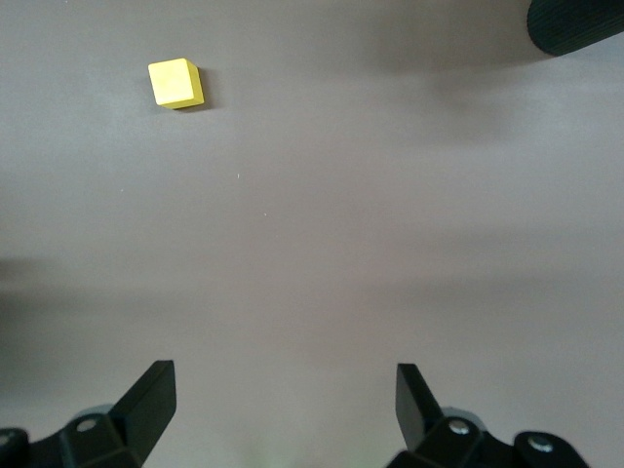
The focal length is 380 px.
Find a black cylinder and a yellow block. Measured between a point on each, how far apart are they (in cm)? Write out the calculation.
Black cylinder: pixel (564, 26), depth ≈ 43.8 cm
Yellow block: pixel (176, 83), depth ≈ 46.9 cm
Offset across the image ≈ 46.8 cm
Depth offset = 46.9 − 43.8 = 3.1 cm
Straight-line distance = √(offset across the image² + depth offset²) = √(46.8² + 3.1²) = 46.9 cm
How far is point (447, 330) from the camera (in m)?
0.593
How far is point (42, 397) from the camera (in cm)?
62.1
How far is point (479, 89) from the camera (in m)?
0.515
